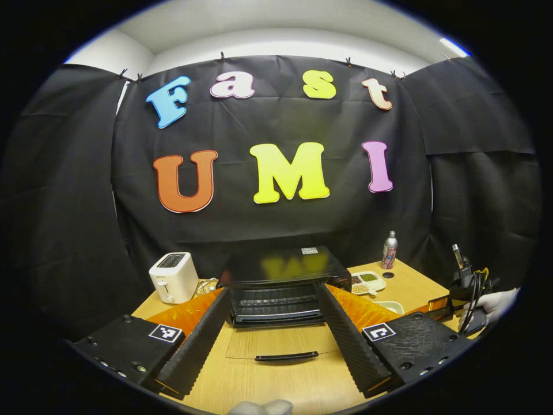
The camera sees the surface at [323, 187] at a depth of 76.9 centimeters.
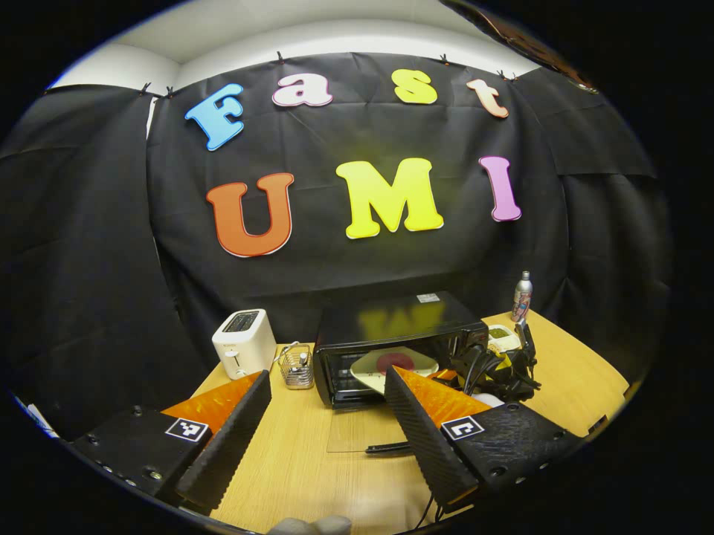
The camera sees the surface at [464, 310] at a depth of 43.3 centimeters.
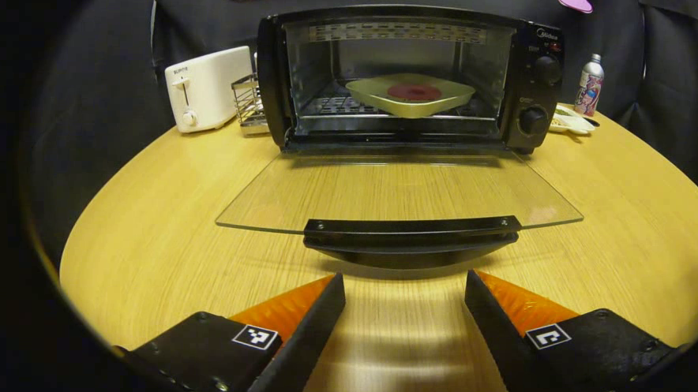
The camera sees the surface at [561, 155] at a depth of 24.6 centimeters.
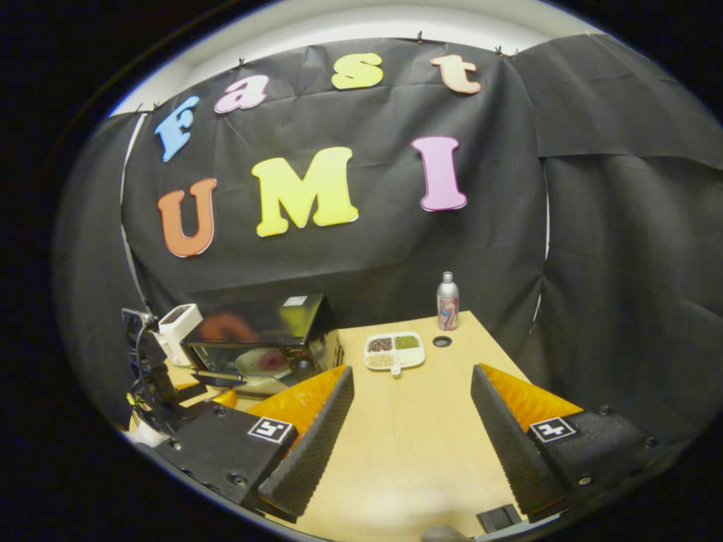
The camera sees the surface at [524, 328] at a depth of 80.9 centimeters.
